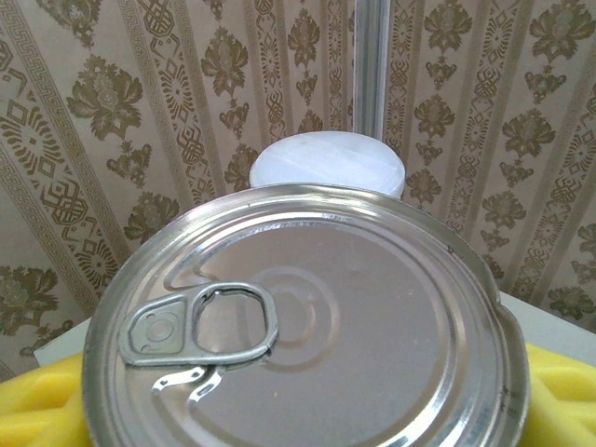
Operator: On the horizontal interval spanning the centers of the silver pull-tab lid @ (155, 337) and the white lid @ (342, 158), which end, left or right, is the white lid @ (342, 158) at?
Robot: right
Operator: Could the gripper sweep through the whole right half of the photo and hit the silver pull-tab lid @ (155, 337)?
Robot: no
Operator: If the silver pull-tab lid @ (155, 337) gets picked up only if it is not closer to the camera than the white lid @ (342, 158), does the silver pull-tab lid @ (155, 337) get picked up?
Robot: no
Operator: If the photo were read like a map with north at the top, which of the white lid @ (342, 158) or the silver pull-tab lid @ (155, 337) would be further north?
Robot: the white lid
